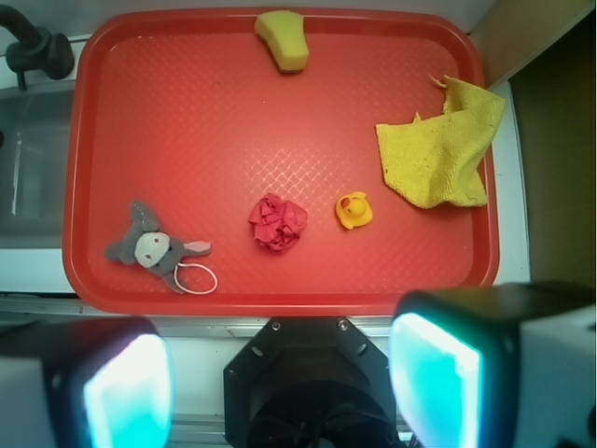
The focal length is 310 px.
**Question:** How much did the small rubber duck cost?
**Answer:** The photo can't tell us that.

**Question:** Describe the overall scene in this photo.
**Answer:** A red tray sits beside a sink, seen from above, with a few small items spread out on it. They include a yellow sponge, a yellow cloth, a small rubber duck, a crumpled reddish item and a grey plush toy. Parts of the gripper, with bright bluish glowing areas, show along the bottom edge.

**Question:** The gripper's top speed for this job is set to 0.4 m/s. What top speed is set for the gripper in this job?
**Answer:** 0.4 m/s

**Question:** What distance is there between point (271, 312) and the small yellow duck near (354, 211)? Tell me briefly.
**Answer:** I get 4.8 inches.

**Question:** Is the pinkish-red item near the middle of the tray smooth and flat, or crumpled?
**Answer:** It is crumpled into a loose ball.

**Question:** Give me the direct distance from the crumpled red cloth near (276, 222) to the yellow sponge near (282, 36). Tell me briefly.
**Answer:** approx 7.4 inches

